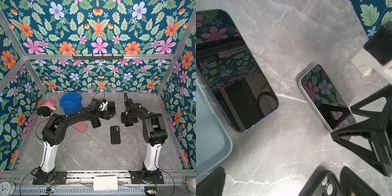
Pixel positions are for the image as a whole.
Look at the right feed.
Give me the in-plane correction for aiming the gripper at the black case @ <320, 193>.
Right 58 millimeters, down 105 millimeters

Give the along-axis distance from the fingertip plane to the blue-edged phone @ <223, 69>.
90 millimeters

How far does the blue-edged phone @ <223, 69> sit to either side of the jaws?
Left 73 millimeters

Is the black case @ <320, 193> beyond where the jaws end up after a 28 millimeters advance along their pointing direction? Yes or no?
Yes

